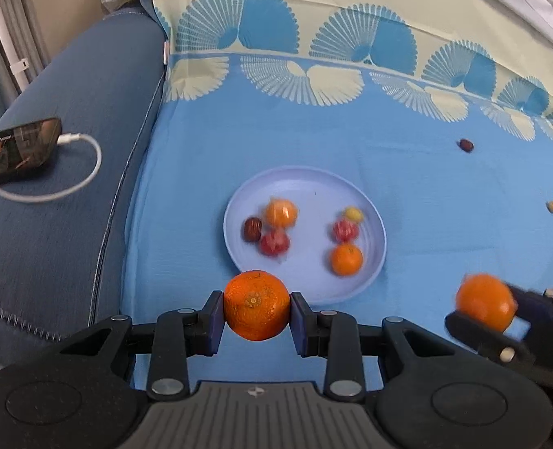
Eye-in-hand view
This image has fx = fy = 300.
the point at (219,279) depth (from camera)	33.6 cm
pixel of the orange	(256,305)
